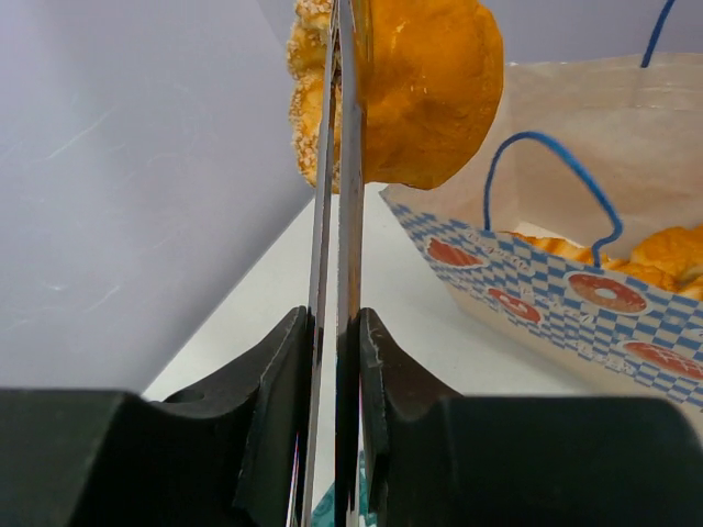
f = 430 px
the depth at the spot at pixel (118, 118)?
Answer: 56.4 cm
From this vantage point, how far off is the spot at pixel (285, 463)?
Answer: 8.3 cm
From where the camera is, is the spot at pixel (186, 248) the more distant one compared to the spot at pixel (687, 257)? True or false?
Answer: True
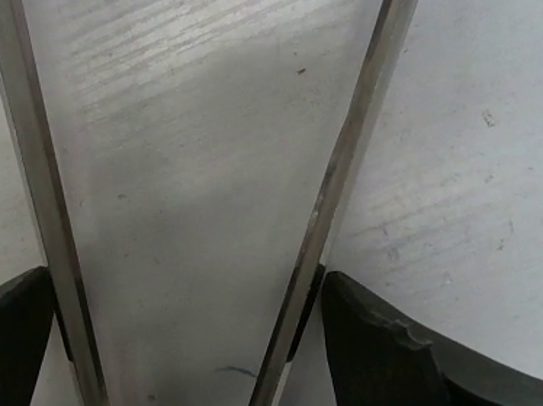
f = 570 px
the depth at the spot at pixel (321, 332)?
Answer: 15.6 cm
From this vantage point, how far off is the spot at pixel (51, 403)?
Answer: 15.5 cm
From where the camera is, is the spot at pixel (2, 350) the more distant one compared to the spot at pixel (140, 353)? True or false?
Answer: False
